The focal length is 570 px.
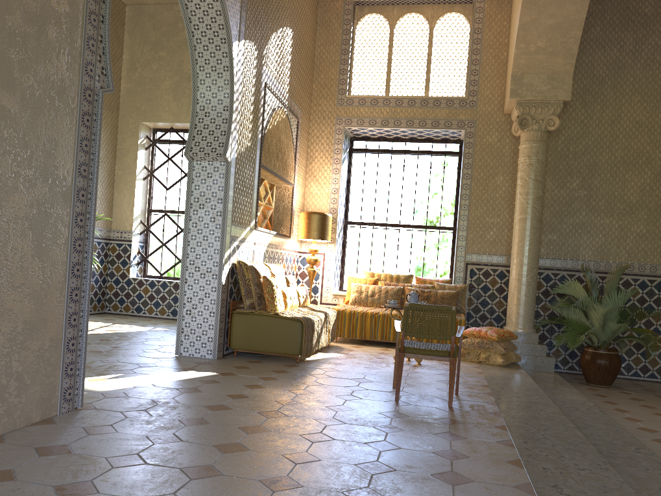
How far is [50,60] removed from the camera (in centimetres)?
499

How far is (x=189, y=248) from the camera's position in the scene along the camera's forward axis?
9.11m

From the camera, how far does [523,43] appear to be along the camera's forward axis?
38.4ft

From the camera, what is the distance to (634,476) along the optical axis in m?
5.24

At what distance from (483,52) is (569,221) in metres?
4.29

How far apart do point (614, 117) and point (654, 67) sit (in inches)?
51.8

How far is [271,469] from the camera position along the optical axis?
4250mm

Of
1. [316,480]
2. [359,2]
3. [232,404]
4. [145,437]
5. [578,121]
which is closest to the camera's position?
[316,480]

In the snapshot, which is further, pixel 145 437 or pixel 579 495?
pixel 145 437

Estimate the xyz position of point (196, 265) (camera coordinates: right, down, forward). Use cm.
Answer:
(-212, 27, 907)

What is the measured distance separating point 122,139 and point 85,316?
1045 centimetres

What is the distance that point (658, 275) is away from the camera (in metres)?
12.4

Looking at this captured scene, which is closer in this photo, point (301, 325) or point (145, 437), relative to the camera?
point (145, 437)

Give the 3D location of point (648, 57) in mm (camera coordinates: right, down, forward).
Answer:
(6889, -4109, 12666)

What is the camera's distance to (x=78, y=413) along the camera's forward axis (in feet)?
17.6

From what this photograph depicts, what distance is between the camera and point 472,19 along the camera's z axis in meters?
13.7

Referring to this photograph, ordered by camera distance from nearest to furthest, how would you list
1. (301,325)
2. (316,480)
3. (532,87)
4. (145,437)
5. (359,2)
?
1. (316,480)
2. (145,437)
3. (301,325)
4. (532,87)
5. (359,2)

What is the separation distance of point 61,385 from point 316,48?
10.9 metres

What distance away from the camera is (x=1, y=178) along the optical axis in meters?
4.49

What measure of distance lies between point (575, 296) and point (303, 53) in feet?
25.7

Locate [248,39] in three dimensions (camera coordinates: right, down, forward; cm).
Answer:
(-135, -340, 961)

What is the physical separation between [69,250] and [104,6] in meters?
2.40
